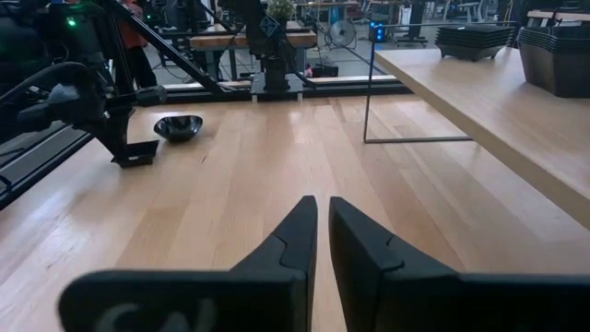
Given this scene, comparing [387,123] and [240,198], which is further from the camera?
[387,123]

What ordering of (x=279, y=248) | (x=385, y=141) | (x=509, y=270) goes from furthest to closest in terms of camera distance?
(x=385, y=141) > (x=509, y=270) > (x=279, y=248)

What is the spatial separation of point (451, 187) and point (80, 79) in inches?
19.69

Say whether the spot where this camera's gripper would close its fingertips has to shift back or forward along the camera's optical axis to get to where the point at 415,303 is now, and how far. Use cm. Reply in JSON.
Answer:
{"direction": "back", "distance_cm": 6.2}

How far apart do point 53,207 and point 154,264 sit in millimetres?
203

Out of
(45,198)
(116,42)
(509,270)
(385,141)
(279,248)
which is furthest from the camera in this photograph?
(116,42)

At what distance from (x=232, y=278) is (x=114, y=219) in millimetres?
398

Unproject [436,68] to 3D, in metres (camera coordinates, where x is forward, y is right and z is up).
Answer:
(0.433, 0.207, 0.144)

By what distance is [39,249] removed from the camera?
0.33 metres

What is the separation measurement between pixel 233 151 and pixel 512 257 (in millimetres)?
406

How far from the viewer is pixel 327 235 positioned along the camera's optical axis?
0.33 meters

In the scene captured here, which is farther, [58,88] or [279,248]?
[58,88]

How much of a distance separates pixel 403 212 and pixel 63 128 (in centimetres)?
66.3

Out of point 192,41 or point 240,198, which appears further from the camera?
point 192,41

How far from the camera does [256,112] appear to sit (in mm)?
676

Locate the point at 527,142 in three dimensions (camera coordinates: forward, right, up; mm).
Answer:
(218, 172, 19)

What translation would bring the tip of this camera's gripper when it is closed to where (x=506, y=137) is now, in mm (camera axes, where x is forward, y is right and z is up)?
(117, 151, 41)

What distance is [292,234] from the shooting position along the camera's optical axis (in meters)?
0.07

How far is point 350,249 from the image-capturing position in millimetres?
80

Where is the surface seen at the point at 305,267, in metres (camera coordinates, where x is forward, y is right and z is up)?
(0.060, 0.002, -0.020)

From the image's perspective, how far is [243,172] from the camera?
1.485ft

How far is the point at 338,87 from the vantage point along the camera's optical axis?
0.76 m

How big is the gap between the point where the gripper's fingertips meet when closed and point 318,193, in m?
0.29

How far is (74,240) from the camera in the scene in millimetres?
336

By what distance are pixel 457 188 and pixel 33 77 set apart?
55.1 centimetres

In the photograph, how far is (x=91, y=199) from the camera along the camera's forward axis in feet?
1.32

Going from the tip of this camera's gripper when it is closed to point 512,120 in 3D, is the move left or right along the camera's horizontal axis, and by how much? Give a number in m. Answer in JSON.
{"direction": "right", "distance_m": 0.177}
